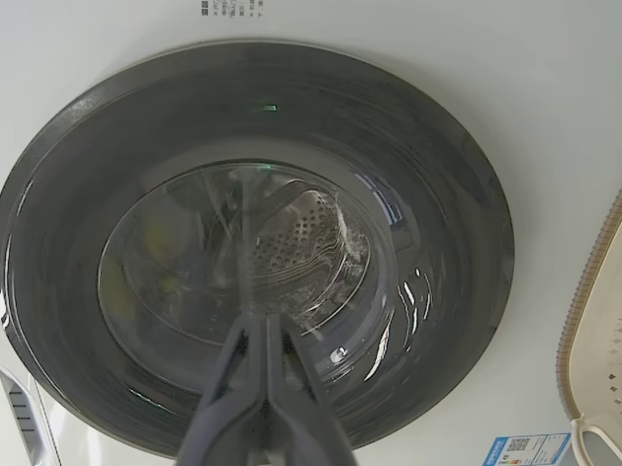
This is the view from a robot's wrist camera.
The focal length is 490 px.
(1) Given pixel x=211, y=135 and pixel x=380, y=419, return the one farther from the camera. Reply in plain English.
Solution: Of pixel x=211, y=135 and pixel x=380, y=419, the one sitting further away is pixel x=380, y=419.
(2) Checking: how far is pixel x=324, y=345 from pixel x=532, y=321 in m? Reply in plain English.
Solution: The estimated distance from pixel x=532, y=321 to pixel x=324, y=345 is 0.215 meters.
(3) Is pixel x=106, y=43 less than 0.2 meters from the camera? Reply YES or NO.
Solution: NO
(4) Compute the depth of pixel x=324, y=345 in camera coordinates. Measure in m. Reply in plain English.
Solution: The distance between the lens and pixel x=324, y=345 is 0.541 meters.
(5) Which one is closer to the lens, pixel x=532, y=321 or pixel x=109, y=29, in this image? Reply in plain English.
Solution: Measured from the camera, the closer of pixel x=532, y=321 and pixel x=109, y=29 is pixel x=109, y=29.
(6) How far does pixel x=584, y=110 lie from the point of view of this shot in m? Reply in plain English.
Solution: The depth of pixel x=584, y=110 is 0.421 meters.
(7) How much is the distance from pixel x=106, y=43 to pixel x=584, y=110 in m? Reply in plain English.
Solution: A string stretched from pixel x=106, y=43 to pixel x=584, y=110 would measure 0.376 meters.
